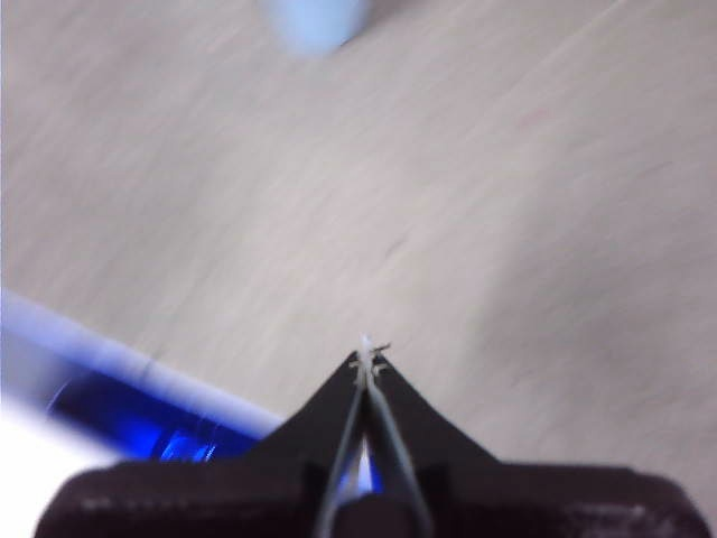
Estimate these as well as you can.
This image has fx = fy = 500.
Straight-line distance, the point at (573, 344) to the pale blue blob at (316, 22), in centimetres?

Roughly 26.1 centimetres in a straight line.

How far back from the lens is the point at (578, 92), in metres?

That's 0.362 metres.

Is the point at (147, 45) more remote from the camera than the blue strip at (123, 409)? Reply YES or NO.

YES

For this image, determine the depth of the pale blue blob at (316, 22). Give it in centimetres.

That's 32.5 centimetres.

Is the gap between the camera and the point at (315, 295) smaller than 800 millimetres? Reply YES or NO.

YES

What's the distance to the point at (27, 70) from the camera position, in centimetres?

Somewhere near 35.2 centimetres.

